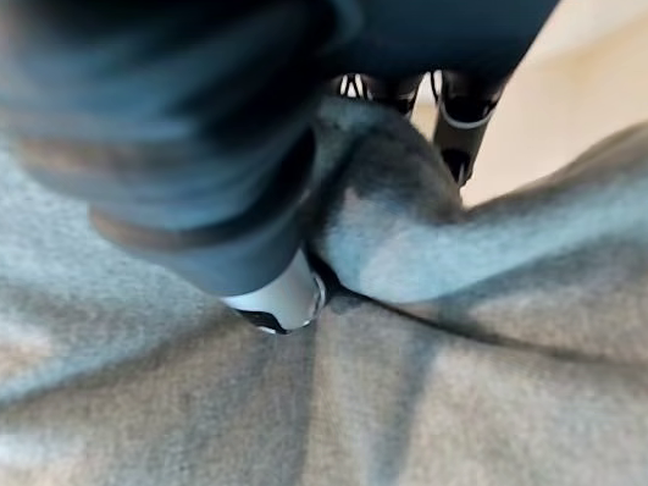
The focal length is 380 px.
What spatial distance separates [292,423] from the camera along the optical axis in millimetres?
96

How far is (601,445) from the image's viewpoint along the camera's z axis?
0.07m

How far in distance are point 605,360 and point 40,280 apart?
119 mm

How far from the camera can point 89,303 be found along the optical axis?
0.08m

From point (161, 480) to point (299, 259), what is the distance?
0.193ft

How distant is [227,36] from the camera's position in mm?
51

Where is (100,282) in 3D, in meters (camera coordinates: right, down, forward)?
(-0.049, 0.009, 0.082)

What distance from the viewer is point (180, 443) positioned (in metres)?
0.09

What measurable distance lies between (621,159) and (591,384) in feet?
0.14

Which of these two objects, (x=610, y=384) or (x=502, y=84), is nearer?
(x=610, y=384)

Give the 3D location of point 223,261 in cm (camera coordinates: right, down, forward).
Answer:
(-1.9, 0.4, 7.3)

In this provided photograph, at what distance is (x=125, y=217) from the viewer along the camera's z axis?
0.07 m

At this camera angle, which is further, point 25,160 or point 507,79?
point 507,79

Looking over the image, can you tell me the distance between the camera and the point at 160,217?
0.210 ft

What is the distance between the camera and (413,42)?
82mm

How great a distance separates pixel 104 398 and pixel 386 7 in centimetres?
9.7

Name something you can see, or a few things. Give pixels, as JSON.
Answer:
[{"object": "cushion", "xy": [478, 393]}]

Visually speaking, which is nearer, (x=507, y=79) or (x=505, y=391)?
(x=505, y=391)
